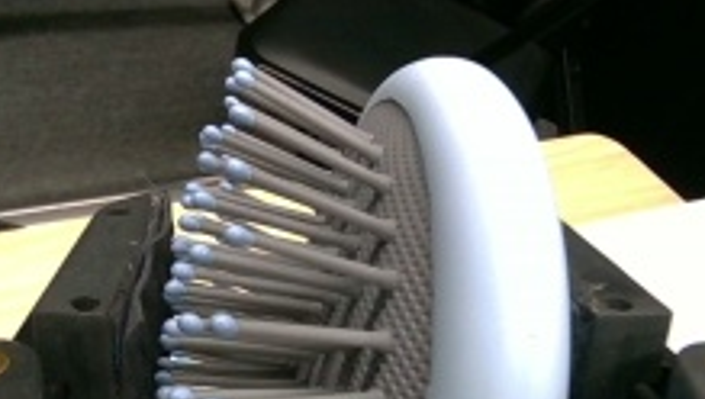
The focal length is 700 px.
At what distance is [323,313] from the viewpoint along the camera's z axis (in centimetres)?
9.5

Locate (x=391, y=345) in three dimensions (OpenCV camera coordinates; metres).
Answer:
(0.005, 0.018, 0.084)

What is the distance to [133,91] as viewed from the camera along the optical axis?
145.4 cm

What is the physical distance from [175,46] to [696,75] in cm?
105.5

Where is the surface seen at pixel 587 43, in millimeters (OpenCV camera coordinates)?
(423, -282, 1351)

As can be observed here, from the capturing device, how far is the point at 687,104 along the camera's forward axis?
119.1cm

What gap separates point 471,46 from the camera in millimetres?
1023

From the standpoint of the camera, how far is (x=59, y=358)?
0.076 metres

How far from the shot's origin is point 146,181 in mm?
1274

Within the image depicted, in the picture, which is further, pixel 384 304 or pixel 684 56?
pixel 684 56

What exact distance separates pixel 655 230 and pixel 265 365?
16.34 inches

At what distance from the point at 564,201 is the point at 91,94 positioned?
1165 mm

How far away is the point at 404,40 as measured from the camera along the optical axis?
0.996m

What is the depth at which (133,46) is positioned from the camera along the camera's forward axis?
1569 mm

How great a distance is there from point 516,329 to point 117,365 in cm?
4.5

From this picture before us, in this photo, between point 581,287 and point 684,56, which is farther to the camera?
point 684,56

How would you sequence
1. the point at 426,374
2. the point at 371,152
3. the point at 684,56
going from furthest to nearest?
the point at 684,56, the point at 371,152, the point at 426,374

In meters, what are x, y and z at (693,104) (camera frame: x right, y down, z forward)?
(0.534, -0.147, 1.179)

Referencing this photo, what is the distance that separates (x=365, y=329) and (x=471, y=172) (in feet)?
0.076

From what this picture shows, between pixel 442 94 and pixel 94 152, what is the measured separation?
1.303 meters

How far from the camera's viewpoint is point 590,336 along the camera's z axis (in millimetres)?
84

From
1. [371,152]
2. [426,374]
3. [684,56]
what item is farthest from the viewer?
[684,56]
